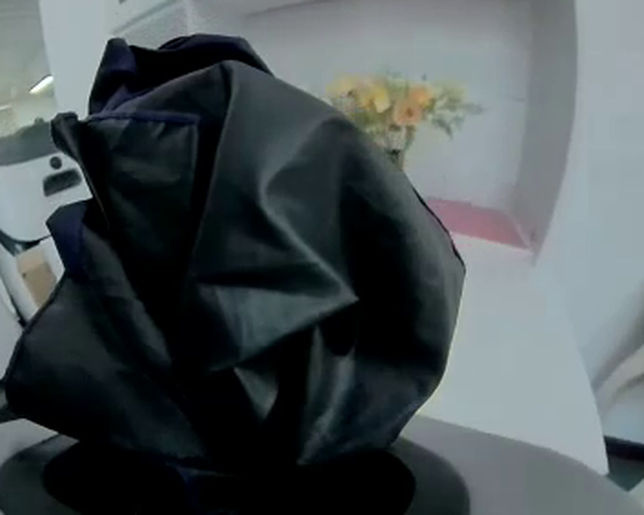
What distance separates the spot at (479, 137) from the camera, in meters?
0.602

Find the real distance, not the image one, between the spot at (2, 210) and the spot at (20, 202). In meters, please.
0.070

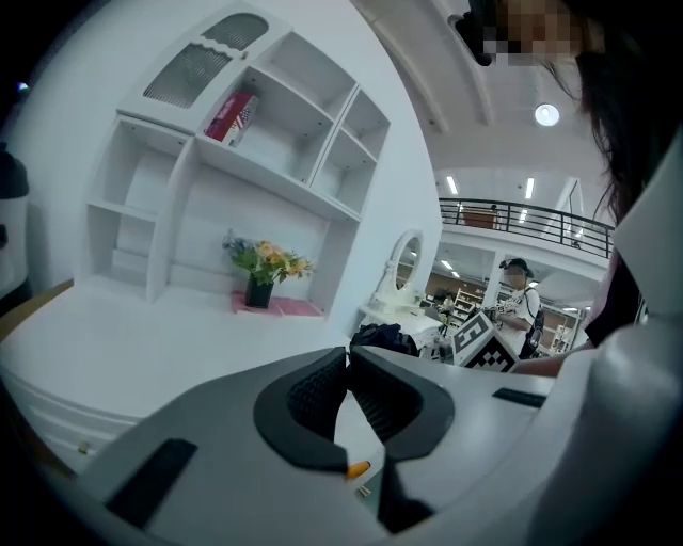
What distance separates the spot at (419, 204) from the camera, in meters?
1.536

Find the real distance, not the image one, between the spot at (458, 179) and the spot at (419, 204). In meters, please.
4.286

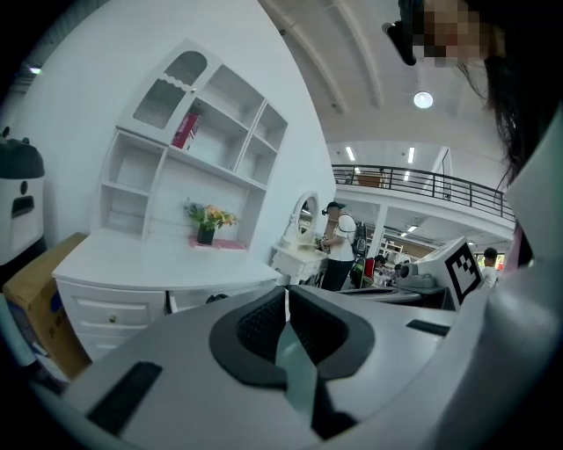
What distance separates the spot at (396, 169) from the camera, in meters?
3.345

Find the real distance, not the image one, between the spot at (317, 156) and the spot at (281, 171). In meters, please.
0.822

